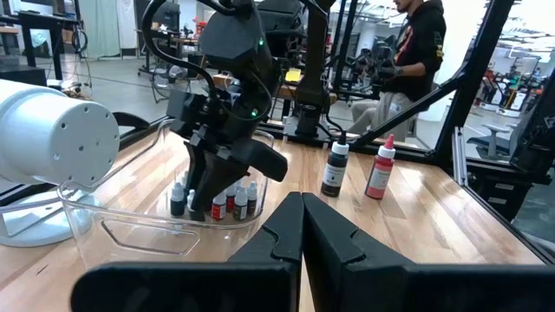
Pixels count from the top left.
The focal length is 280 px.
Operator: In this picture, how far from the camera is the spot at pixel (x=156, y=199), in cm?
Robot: 44.3 centimetres
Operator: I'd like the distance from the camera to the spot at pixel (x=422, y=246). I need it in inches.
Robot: 16.6 inches
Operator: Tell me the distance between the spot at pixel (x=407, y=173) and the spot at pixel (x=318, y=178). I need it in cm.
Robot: 24.5 centimetres
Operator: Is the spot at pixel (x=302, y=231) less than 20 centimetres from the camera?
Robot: yes
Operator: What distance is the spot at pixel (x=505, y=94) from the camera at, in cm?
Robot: 304.9 centimetres
